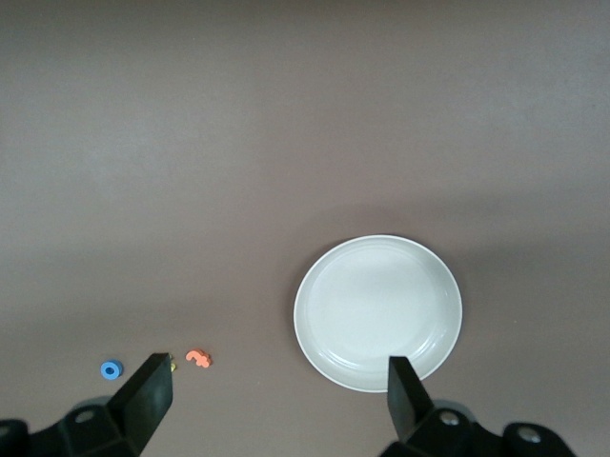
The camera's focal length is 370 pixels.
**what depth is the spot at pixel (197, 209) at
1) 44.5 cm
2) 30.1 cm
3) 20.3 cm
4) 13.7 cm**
1)

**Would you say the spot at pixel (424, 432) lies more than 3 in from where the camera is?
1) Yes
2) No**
1)

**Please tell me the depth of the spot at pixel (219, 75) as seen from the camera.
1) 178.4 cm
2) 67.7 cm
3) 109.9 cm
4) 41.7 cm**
4)

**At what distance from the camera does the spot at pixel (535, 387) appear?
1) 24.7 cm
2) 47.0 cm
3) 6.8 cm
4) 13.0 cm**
2)

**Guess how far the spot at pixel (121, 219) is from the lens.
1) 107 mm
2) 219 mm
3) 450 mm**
3)

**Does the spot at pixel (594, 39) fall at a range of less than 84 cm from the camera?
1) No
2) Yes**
2)

